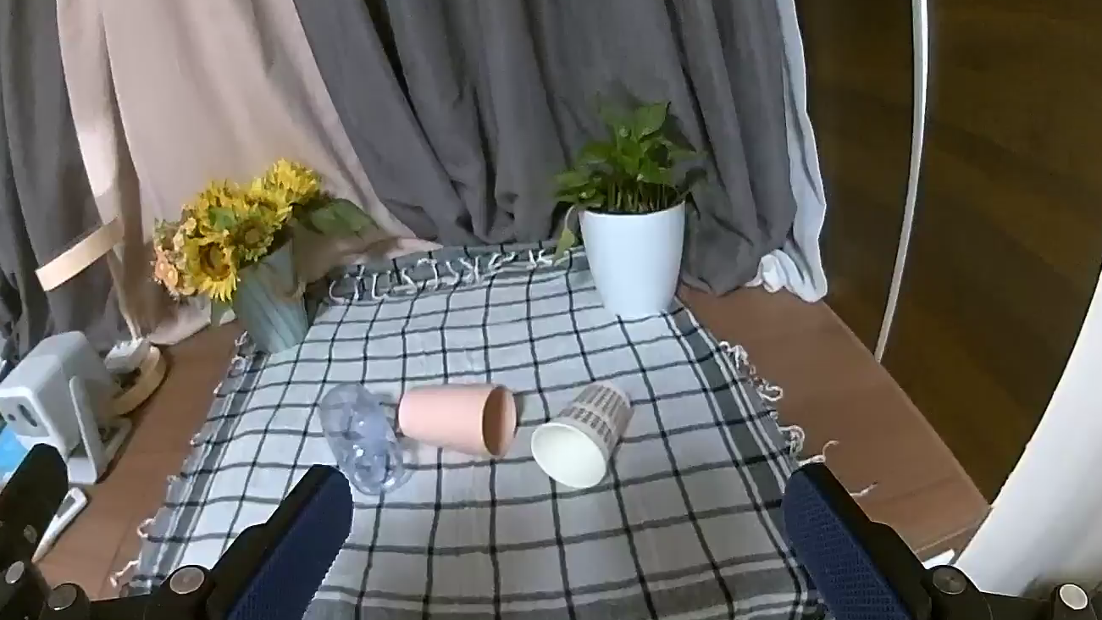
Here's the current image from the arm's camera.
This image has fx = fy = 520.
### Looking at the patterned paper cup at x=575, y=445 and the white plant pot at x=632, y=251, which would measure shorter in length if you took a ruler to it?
the patterned paper cup

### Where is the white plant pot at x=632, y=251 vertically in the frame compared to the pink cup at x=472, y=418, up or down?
up

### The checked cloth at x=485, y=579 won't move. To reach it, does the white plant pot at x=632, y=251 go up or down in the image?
down

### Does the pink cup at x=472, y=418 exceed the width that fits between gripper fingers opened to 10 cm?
no

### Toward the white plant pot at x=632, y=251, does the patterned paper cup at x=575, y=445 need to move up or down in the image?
up

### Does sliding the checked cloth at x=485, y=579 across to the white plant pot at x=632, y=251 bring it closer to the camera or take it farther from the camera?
farther

